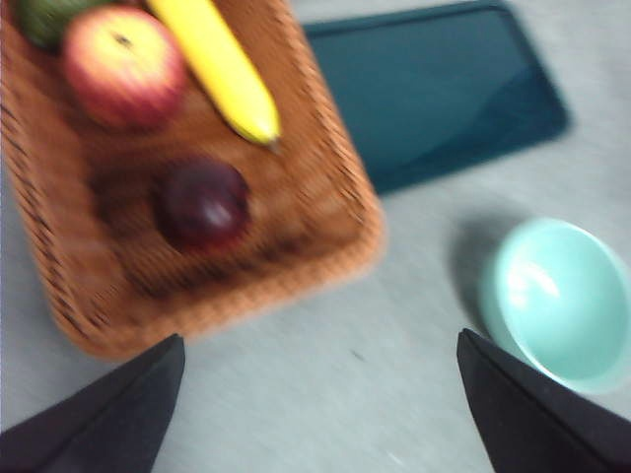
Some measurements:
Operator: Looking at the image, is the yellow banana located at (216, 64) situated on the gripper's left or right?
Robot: left
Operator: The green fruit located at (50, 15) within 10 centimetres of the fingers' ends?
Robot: No.
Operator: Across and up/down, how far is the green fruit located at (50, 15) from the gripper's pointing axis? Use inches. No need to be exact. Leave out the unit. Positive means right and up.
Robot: -7, 4
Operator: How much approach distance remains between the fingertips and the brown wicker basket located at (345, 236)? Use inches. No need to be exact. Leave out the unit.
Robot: 7
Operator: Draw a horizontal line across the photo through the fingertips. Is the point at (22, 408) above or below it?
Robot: Below.
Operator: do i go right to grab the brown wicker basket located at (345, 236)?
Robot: Yes.
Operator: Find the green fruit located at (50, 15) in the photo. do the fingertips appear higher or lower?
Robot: Lower.
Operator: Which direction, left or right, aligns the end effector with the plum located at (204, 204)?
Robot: left
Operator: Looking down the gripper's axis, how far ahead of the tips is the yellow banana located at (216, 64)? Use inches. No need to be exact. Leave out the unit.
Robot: 9
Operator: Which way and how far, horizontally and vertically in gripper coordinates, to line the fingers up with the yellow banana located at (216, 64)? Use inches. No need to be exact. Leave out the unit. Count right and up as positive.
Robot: -3, 3
